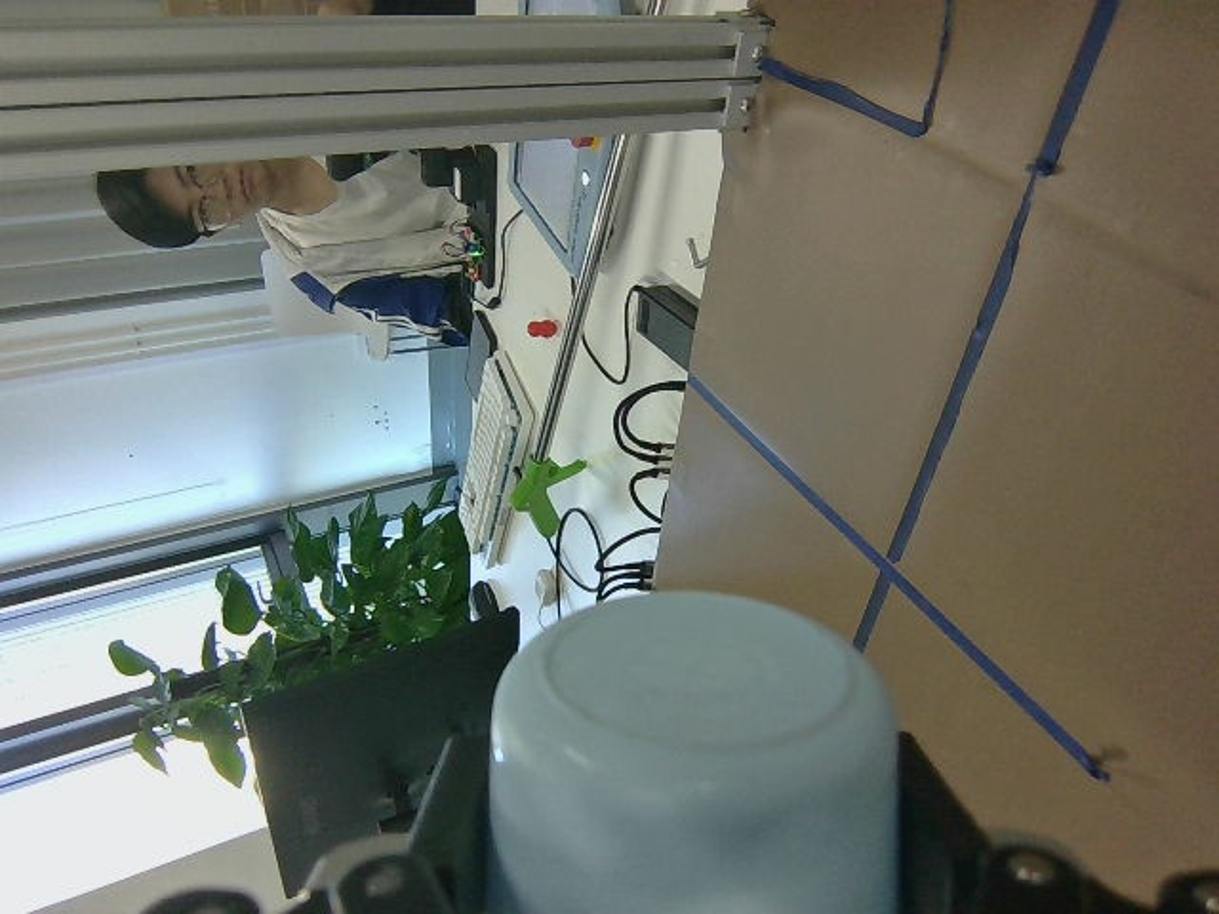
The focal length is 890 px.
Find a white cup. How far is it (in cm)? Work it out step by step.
Location: (696, 743)
Edges: (492, 753), (896, 753)
Size in pixels = 896 - 492 = 404 px
True size ~ 5.5 cm
Distance = focal length * true size / size in pixels = 890 * 5.5 / 404 = 12.1 cm
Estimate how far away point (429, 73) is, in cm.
44.9
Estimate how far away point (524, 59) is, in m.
0.472
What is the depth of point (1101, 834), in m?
0.452
